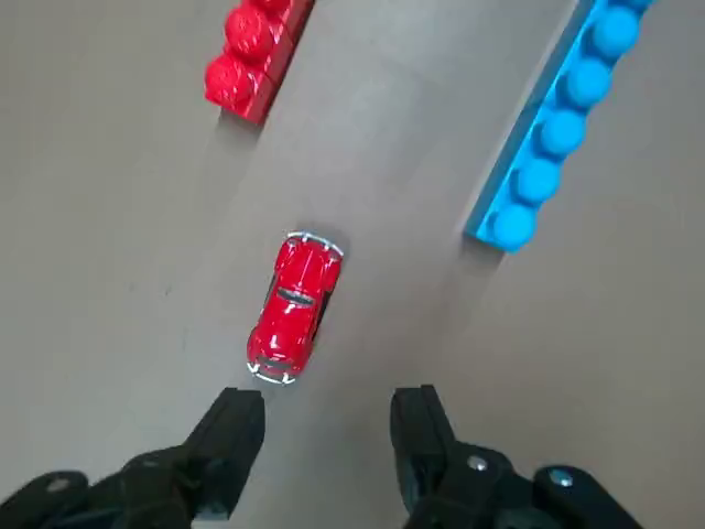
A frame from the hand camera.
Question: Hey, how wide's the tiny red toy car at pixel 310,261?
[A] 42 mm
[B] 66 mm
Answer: A

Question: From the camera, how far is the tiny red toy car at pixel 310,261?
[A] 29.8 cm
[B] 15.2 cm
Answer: A

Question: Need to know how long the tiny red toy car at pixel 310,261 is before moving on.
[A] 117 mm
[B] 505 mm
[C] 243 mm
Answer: A

